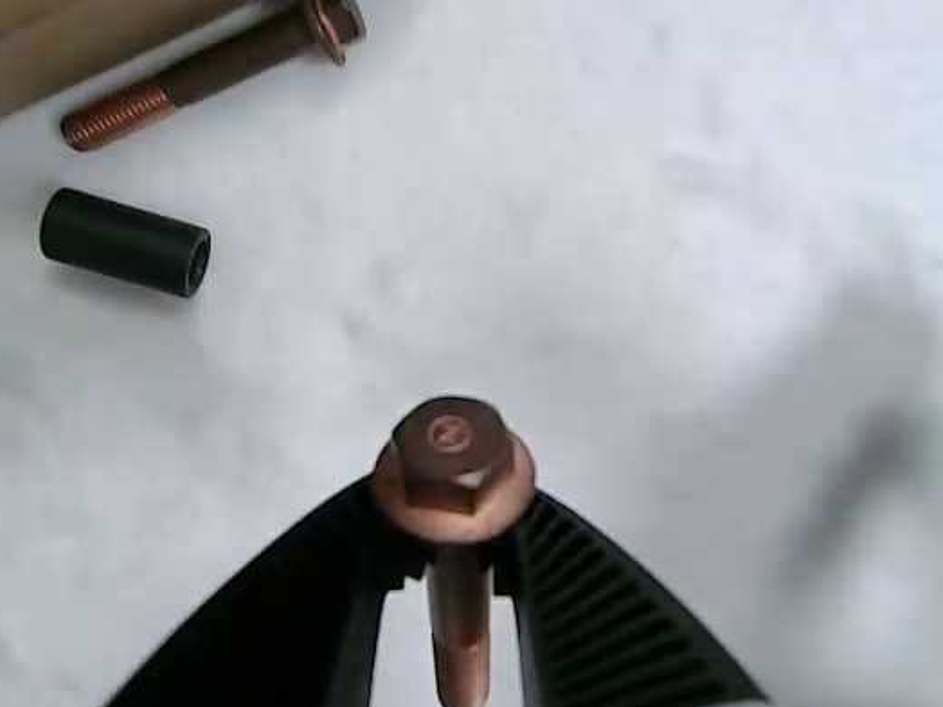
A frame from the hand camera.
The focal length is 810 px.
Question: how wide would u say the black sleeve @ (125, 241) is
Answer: Roughly 2 cm.

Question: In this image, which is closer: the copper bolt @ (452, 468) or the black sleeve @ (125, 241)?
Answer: The copper bolt.

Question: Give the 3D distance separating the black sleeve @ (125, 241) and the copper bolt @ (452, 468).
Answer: About 12 cm.

